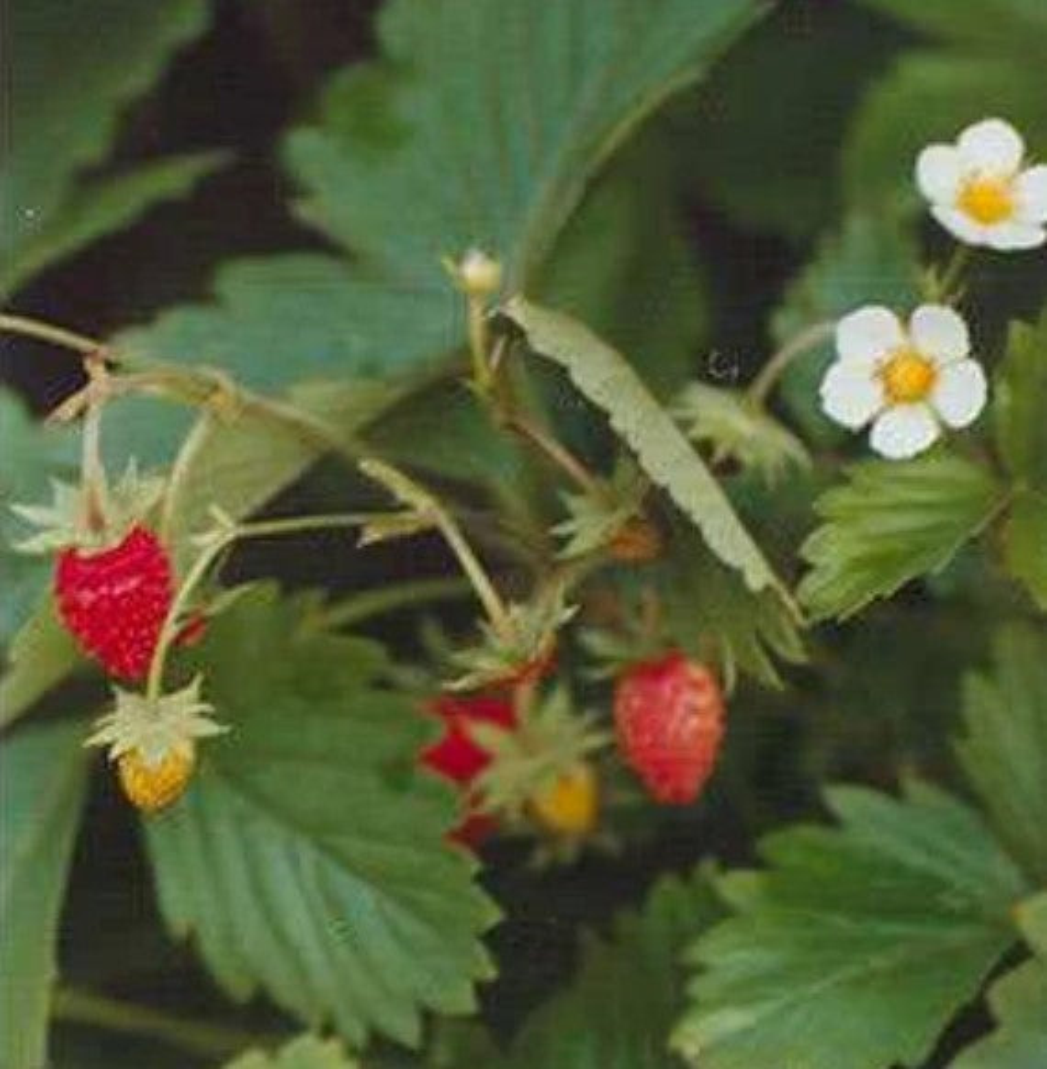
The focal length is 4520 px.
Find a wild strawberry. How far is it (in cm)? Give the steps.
Pixel: (467, 752)
Endpoints: (465, 843), (471, 695)
Size in pixels = √((471 - 465)² + (843 - 695)²) = 148 px
Real size ≈ 1.6 cm
Distance = focal length × real size / size in pixels = 4520 × 1.6 / 148 = 48.9 cm
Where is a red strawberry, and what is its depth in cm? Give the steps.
Pixel: (116, 601)
Endpoints: (116, 676), (133, 528)
Size in pixels = √((133 - 116)² + (676 - 528)²) = 149 px
Real size ≈ 1.4 cm
Distance = focal length × real size / size in pixels = 4520 × 1.4 / 149 = 42.5 cm
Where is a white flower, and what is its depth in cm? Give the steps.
Pixel: (902, 377)
Endpoints: (821, 381), (983, 375)
Size in pixels = √((983 - 821)² + (381 - 375)²) = 162 px
Real size ≈ 1.5 cm
Distance = focal length × real size / size in pixels = 4520 × 1.5 / 162 = 41.9 cm
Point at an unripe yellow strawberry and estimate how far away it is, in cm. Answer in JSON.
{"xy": [155, 777], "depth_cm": 40.7}
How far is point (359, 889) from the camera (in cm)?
44.9
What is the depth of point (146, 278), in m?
0.54
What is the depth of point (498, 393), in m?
0.42
